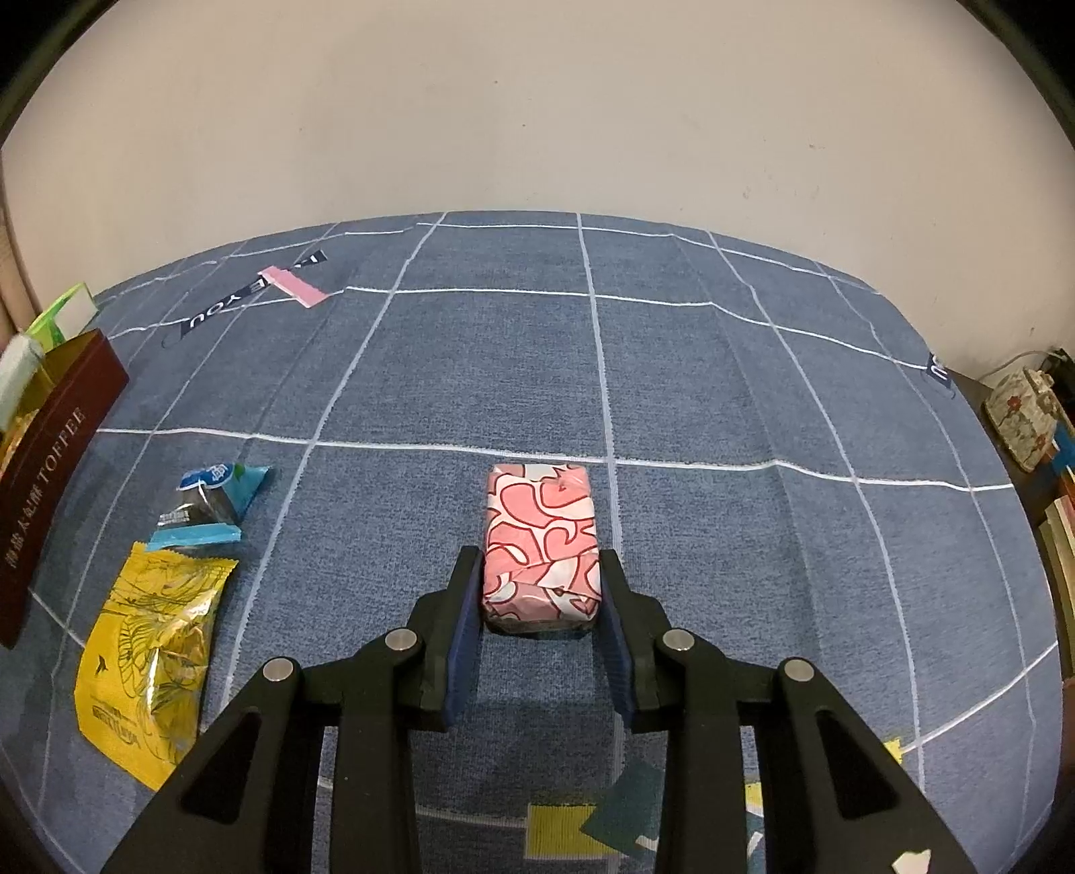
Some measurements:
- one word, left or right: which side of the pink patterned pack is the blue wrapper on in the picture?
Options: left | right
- left
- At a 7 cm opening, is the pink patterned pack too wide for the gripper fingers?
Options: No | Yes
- No
